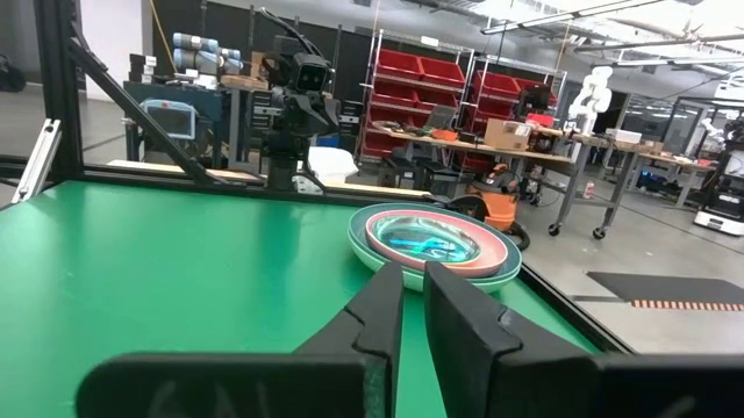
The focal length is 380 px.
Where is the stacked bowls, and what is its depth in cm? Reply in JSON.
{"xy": [413, 269], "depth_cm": 43.9}
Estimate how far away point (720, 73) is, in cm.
505.9
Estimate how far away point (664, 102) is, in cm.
514.2
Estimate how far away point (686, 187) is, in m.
5.342
